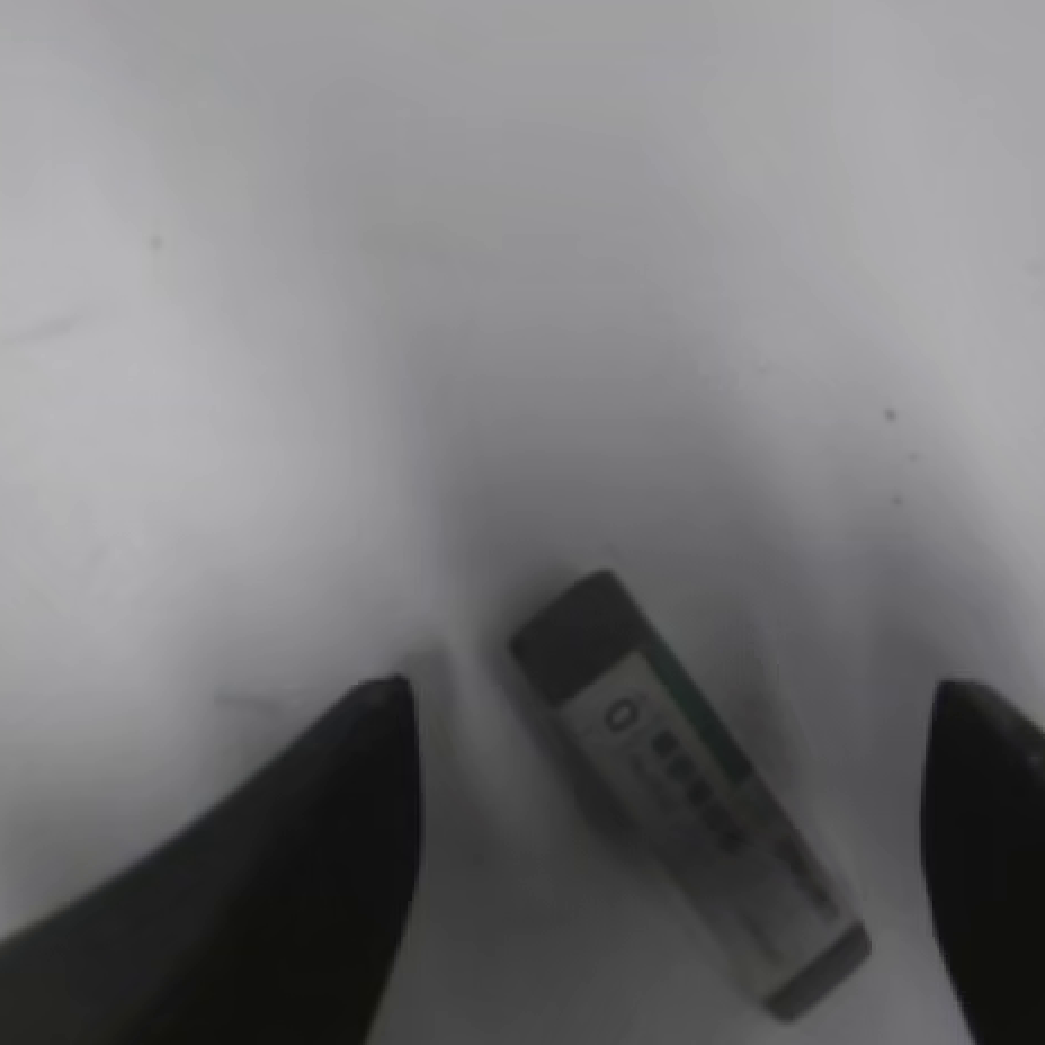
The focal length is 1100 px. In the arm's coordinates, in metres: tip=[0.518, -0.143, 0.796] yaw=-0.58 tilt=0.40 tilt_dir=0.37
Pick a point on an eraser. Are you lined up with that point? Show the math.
Eraser: pixel (688, 825)
Spot straight below the gripper: (631, 737)
Gap right in the image: about 0.008 m
Gap up in the image: about -0.012 m
Image right, in the arm's axes = (cos(yaw), sin(yaw)) = (cos(-0.58), sin(-0.58)) = (0.836, -0.548)
Image up, in the arm's axes = (-sin(yaw), cos(yaw)) = (0.548, 0.836)
Move = gap right * image right + gap up * image up = 0.008 * (0.836, -0.548) + (-0.012) * (0.548, 0.836) = (0.000, -0.014) m
New position = tip + move = (0.518, -0.143) + (0.000, -0.014) = (0.518, -0.157) m
Length of the move = sqrt(0.000^2 + (-0.014)^2) = 0.014 m
Lined up (within 0.02 m)? 0.014 < 0.02, so yes
